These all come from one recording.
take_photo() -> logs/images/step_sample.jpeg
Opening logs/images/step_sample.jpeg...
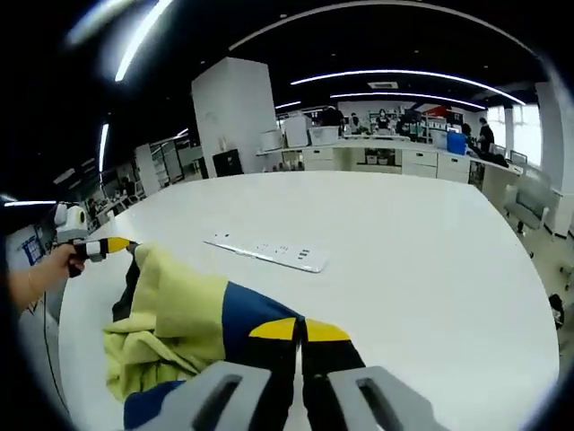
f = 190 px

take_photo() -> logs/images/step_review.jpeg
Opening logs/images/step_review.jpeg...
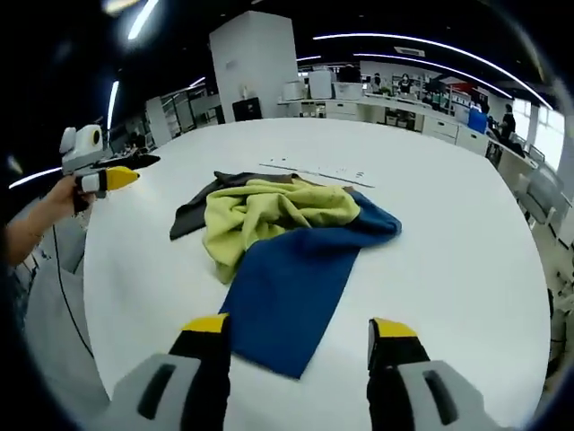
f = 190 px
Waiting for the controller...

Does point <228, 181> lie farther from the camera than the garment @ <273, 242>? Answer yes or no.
Yes
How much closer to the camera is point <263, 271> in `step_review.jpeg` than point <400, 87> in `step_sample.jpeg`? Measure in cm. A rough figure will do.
366
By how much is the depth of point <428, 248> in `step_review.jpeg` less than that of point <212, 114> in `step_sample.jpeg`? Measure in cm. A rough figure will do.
208
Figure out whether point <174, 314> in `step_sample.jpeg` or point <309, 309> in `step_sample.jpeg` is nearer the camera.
point <174, 314> in `step_sample.jpeg`
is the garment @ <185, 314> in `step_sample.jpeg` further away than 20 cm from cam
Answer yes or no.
No
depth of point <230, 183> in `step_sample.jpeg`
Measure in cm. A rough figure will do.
95
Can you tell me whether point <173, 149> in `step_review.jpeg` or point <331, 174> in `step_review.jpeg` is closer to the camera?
point <331, 174> in `step_review.jpeg`
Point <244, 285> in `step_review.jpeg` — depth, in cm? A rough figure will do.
18
